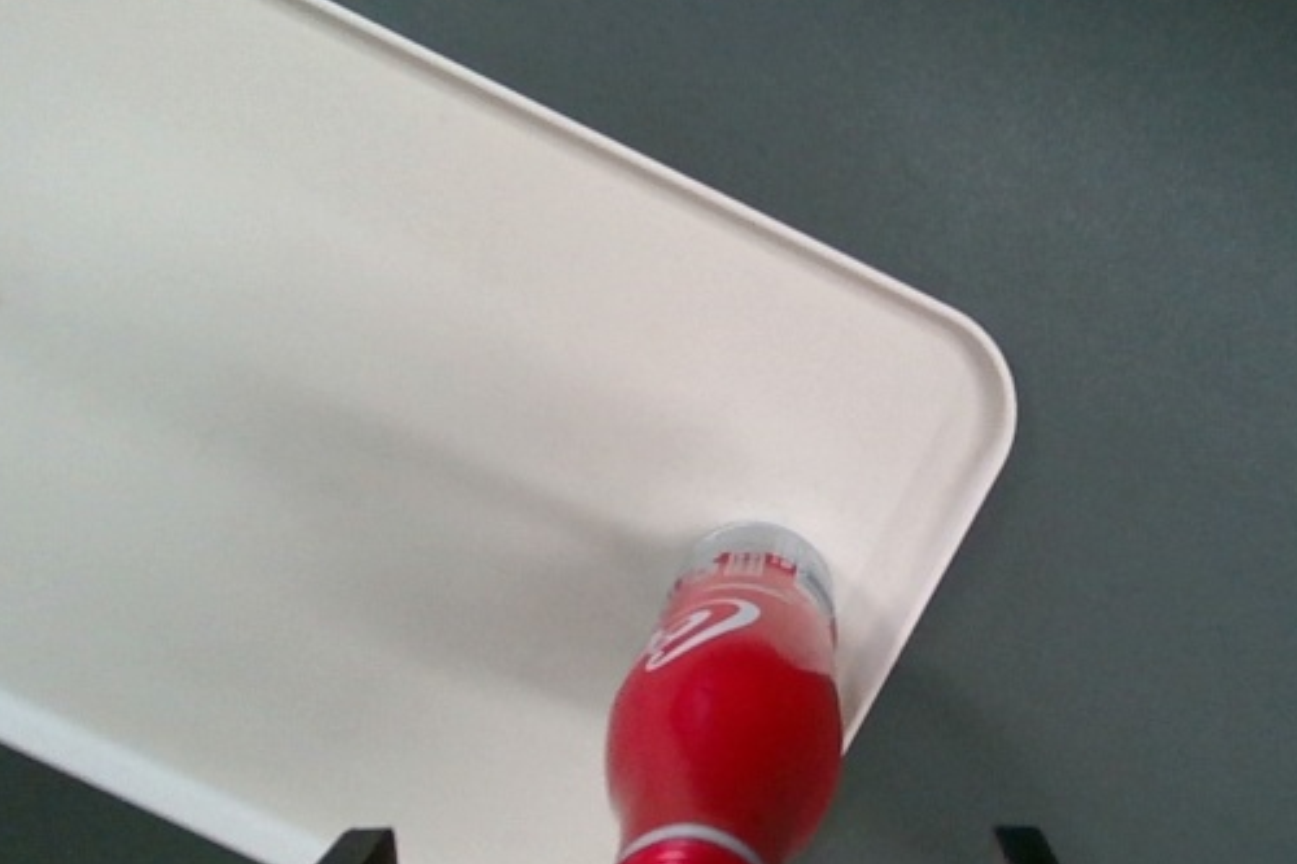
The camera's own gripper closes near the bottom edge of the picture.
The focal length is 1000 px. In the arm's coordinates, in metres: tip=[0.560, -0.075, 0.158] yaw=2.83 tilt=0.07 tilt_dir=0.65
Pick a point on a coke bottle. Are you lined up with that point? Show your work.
Coke bottle: pixel (725, 735)
Where the gripper would land: (689, 817)
Offset right in the picture ≈ 0.004 m
Offset up in the picture ≈ 0.001 m
Picture right, in the arm's axes = (cos(yaw), sin(yaw)) = (cos(2.83), sin(2.83)) = (-0.952, 0.307)
Picture up, in the arm's axes = (-sin(yaw), cos(yaw)) = (-0.307, -0.952)
Move = offset right × picture right + offset up × picture up = 0.004 × (-0.952, 0.307) + 0.001 × (-0.307, -0.952) = (-0.004, 0.000) m
New position = tip + move = (0.560, -0.075) + (-0.004, 0.000) = (0.556, -0.075) m
Distance to move = √((-0.004)² + 0.000²) = 0.004 m
Lined up (within 0.02 m)? 0.004 < 0.02, so yes
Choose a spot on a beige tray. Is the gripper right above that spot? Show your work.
Beige tray: pixel (271, 452)
Where the gripper would land: (689, 817)
Offset right in the picture ≈ -0.148 m
Offset up in the picture ≈ 0.041 m
Picture right, in the arm's axes = (cos(yaw), sin(yaw)) = (cos(2.83), sin(2.83)) = (-0.952, 0.307)
Picture up, in the arm's axes = (-sin(yaw), cos(yaw)) = (-0.307, -0.952)
Move = offset right × picture right + offset up × picture up = -0.148 × (-0.952, 0.307) + 0.041 × (-0.307, -0.952) = (0.128, -0.084) m
New position = tip + move = (0.560, -0.075) + (0.128, -0.084) = (0.688, -0.159) m
Distance to move = √(0.128² + (-0.084)²) = 0.153 m
Lined up (within 0.02 m)? 0.153 ≥ 0.02, so no
